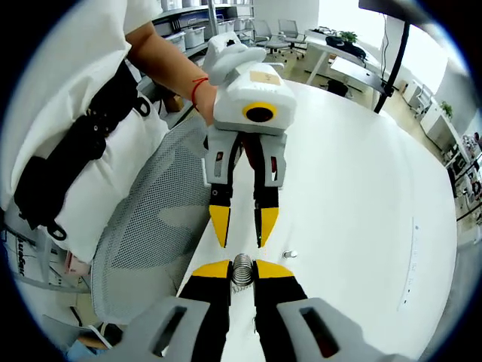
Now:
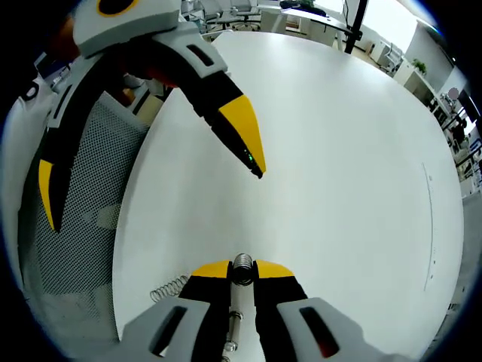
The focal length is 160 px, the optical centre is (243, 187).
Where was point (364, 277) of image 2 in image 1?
[348, 279]
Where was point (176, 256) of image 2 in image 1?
[250, 247]
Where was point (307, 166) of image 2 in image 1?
[327, 209]
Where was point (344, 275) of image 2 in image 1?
[336, 273]
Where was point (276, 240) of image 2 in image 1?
[304, 246]
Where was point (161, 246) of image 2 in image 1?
[241, 240]
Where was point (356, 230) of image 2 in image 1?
[347, 249]
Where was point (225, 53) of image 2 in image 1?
hidden
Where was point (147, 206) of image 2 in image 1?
[235, 215]
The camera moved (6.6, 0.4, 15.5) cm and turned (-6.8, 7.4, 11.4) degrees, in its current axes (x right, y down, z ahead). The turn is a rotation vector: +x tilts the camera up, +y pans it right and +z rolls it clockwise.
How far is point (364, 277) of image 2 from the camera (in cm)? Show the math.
Same point in image 1: (348, 279)
Lens distortion: too large to triangulate
Depth by eye ≈ 13.3 cm
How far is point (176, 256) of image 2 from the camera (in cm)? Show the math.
Same point in image 1: (250, 247)
Lens distortion: too large to triangulate
Depth by eye ≈ 15.0 cm
